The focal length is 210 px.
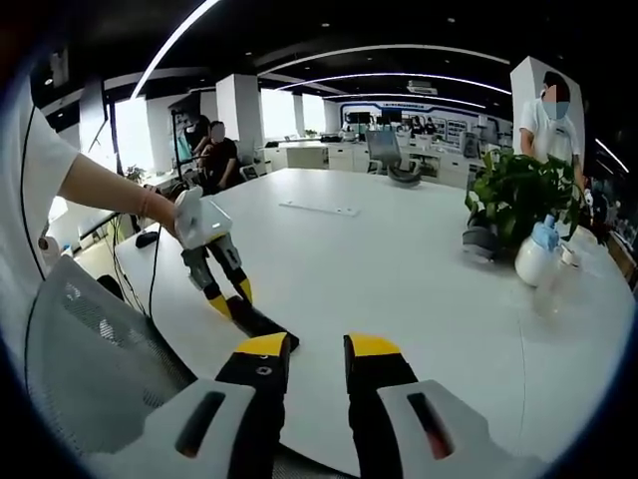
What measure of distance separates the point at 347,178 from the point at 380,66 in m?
4.61

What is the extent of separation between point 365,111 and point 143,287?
20.755ft

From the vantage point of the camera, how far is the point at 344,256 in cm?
45.8

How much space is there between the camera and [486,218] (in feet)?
1.35

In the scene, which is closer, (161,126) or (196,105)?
(196,105)

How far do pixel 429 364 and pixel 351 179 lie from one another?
965mm

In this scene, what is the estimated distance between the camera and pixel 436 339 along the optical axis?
0.25 metres

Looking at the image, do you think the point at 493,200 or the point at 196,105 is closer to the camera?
the point at 493,200

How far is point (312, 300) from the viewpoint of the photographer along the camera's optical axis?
35.1 centimetres

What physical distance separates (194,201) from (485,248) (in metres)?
0.56

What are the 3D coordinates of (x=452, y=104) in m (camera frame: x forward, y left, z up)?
(4.243, -3.976, 3.966)

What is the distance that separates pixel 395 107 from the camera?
4.93 meters

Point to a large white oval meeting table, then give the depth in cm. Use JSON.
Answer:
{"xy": [398, 259], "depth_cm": 43.2}

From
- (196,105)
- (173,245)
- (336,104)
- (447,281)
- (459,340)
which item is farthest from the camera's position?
(336,104)

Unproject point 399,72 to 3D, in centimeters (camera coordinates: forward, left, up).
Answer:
(359.6, -200.5, 405.2)

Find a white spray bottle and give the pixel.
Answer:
(536,254)

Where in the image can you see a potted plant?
(513, 195)

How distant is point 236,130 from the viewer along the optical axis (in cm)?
389.0

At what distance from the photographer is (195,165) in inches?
80.06

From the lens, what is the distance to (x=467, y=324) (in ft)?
0.85
